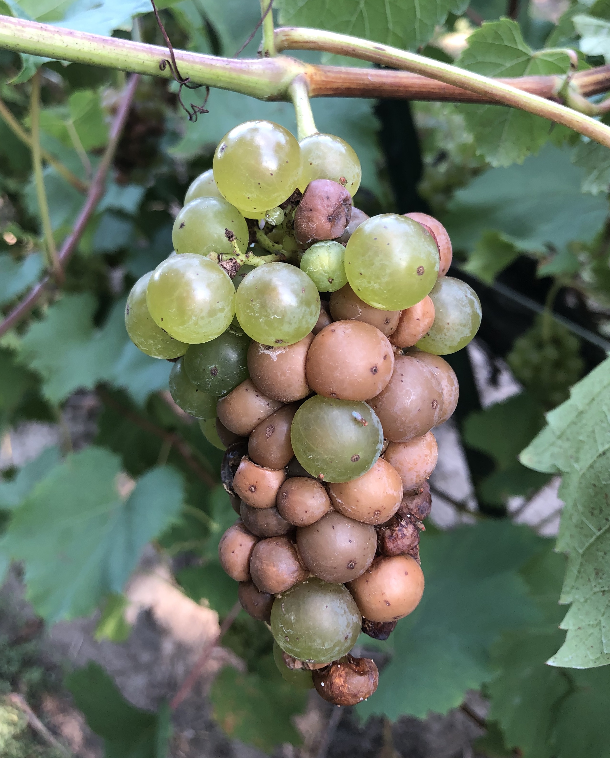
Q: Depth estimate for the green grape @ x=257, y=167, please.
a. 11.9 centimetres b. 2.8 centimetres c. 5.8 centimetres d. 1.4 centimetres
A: a
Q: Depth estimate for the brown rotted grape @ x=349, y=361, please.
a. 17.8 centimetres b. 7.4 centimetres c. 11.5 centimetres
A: c
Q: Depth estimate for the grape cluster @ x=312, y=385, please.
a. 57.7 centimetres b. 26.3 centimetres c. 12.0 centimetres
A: c
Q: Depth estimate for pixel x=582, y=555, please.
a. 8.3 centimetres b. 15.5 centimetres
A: b
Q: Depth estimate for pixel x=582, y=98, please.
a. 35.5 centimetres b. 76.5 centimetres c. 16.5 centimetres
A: c
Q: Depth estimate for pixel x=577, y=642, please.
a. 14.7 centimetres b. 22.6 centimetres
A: a
